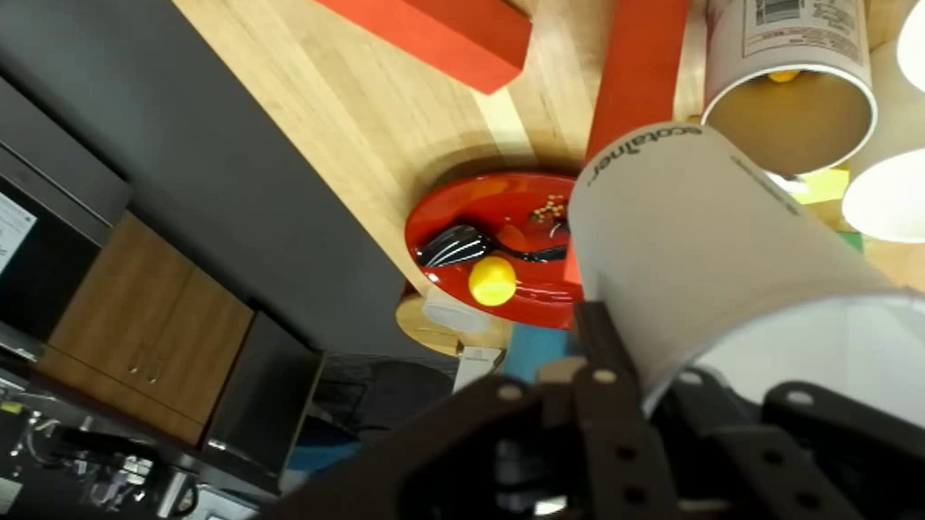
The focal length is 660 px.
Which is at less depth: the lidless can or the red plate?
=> lidless can
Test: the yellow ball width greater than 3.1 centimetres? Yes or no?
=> yes
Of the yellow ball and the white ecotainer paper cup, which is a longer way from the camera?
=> yellow ball
